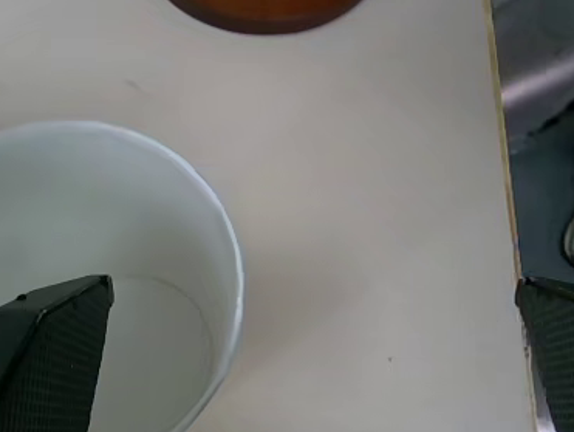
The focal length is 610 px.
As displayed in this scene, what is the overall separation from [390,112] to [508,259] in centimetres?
7.0

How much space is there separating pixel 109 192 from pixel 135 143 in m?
0.024

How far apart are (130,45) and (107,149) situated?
0.121 metres

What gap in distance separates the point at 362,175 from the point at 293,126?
0.032 metres

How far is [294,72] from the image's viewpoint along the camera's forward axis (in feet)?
0.794

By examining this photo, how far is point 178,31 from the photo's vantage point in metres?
0.245

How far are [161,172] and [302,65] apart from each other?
0.122 metres

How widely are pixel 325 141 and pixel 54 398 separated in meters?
0.172

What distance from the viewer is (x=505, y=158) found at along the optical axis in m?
0.237

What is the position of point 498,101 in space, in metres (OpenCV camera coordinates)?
(0.082, -0.045, 0.246)

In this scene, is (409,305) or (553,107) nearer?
(409,305)

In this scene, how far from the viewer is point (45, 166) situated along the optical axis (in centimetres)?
13.5

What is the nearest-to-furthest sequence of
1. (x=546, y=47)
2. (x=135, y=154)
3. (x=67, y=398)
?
(x=67, y=398)
(x=135, y=154)
(x=546, y=47)

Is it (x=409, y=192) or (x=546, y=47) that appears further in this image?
(x=546, y=47)

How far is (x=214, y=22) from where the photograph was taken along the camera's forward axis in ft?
0.801

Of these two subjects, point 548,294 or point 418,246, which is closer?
point 548,294

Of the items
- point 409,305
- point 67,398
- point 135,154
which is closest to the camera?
point 67,398

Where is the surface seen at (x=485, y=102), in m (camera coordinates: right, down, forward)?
(0.076, -0.044, 0.244)

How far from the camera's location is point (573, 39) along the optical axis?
394 millimetres

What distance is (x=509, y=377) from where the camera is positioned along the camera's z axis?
0.208m

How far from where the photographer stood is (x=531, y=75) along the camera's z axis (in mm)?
412

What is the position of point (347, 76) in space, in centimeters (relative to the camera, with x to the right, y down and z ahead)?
(2.3, -5.4, 24.3)

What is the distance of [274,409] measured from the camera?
19.8 centimetres
